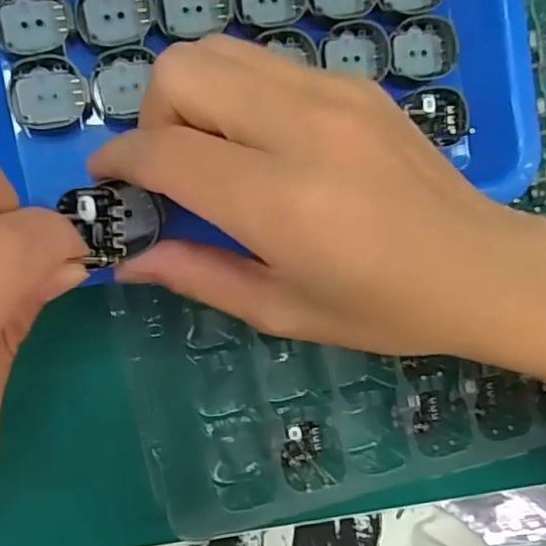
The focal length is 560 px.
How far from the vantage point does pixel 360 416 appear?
274 millimetres

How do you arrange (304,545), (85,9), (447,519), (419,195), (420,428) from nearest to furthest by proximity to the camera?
(419,195), (85,9), (420,428), (304,545), (447,519)

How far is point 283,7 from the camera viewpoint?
0.225 metres

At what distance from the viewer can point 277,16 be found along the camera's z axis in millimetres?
224

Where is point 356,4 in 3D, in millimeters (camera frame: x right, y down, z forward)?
(32, -107, 233)

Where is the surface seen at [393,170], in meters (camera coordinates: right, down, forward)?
(0.030, -0.025, 0.146)

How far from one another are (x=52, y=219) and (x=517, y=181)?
18.9cm

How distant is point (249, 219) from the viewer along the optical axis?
138mm

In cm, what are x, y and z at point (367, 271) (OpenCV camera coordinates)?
(2.3, 0.0, 14.2)

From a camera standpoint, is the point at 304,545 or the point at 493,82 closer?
the point at 493,82

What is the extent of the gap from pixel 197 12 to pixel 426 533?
1.033 ft

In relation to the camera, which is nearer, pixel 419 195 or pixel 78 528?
pixel 419 195

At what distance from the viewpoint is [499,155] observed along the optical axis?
245 millimetres

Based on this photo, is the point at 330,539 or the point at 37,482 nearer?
the point at 37,482

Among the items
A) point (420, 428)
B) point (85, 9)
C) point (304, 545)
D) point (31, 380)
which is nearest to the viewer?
point (85, 9)

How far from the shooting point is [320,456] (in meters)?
0.267

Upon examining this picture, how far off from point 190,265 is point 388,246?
59mm

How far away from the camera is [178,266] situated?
0.171m

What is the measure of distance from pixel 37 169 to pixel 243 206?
10.7 cm

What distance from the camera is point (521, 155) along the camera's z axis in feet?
0.783

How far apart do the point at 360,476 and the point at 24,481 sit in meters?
0.140

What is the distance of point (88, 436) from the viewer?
0.233 metres
